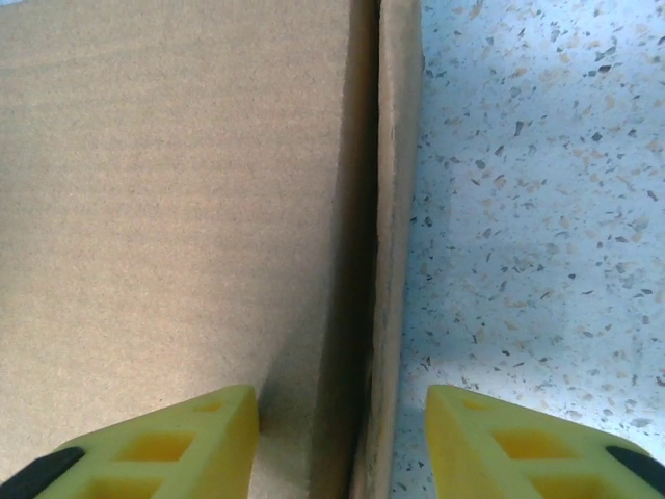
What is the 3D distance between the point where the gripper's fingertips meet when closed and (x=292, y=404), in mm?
12

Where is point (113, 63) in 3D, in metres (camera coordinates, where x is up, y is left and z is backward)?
(0.063, 0.073, -0.133)

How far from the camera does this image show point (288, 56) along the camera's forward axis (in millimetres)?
104

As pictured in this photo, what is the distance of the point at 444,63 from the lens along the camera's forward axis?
136 millimetres

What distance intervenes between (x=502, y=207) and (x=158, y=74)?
11.5 cm

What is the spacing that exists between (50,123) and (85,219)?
0.04 meters

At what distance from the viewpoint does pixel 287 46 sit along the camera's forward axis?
0.10 metres

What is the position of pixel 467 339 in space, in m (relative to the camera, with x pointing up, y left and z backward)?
(-0.028, -0.043, -0.131)

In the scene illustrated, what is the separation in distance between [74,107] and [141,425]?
0.12m

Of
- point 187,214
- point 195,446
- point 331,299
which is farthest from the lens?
point 187,214

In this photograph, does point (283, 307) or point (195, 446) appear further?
point (283, 307)

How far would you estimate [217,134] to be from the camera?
0.371ft

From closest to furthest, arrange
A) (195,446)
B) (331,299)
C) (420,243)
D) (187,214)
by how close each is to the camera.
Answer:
(195,446), (331,299), (187,214), (420,243)

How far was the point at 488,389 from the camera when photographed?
127 mm

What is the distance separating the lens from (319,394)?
0.10m

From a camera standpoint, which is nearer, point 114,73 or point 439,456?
point 439,456

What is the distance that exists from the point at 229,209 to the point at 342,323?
0.142 feet

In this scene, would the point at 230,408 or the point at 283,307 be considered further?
the point at 283,307

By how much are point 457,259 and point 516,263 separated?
0.02 m

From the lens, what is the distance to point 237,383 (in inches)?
4.12

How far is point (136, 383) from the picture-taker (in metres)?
0.12

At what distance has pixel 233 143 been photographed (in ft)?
0.36

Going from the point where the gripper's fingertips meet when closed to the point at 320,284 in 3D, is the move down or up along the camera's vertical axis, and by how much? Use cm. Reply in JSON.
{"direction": "up", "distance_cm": 2.7}

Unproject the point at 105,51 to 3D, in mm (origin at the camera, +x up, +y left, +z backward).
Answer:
(68, 76, -135)

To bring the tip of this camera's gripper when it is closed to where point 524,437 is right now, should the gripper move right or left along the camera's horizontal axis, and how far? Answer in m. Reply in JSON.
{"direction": "right", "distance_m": 0.032}

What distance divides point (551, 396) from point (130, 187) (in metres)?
0.14

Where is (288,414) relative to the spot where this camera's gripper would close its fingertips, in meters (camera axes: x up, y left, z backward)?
(-0.003, 0.012, -0.003)
